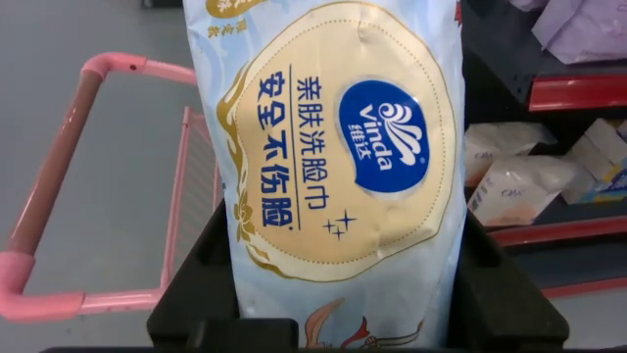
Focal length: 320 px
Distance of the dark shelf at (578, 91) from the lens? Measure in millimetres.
402 mm
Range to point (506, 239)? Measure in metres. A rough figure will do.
0.73 m
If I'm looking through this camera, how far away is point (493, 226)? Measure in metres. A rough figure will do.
0.73 m
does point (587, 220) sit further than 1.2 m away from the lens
Nope
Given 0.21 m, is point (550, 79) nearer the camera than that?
Nope
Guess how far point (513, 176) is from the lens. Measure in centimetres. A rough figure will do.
62 cm
